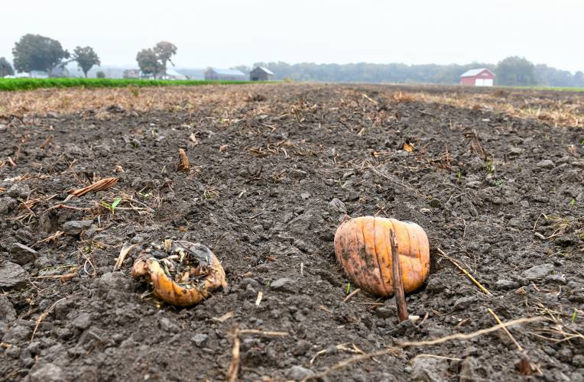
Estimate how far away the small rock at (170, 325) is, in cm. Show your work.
Opposite edges: (158, 320), (178, 331)
Real size: about 10.3 cm
Size in the image = sqrt((178 - 158)^2 + (331 - 320)^2) = 23 px
Focal length: about 420 px
Depth = focal length * real size / size in the image = 420 * 10.3 / 23 = 188.1 cm
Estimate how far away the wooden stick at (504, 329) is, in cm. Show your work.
Opposite edges: (488, 308), (522, 352)
Real size: about 25.7 cm
Size in the image = sqrt((522 - 488)^2 + (352 - 308)^2) = 56 px
Depth = focal length * real size / size in the image = 420 * 25.7 / 56 = 192.8 cm
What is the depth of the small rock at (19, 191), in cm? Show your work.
Opposite edges: (7, 191), (30, 191)
Real size: about 18.4 cm
Size in the image = 30 - 7 = 23 px
Depth = focal length * real size / size in the image = 420 * 18.4 / 23 = 336.0 cm
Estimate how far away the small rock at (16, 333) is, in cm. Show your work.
Opposite edges: (2, 336), (29, 336)
Real size: about 12.5 cm
Size in the image = 29 - 2 = 27 px
Depth = focal length * real size / size in the image = 420 * 12.5 / 27 = 194.4 cm
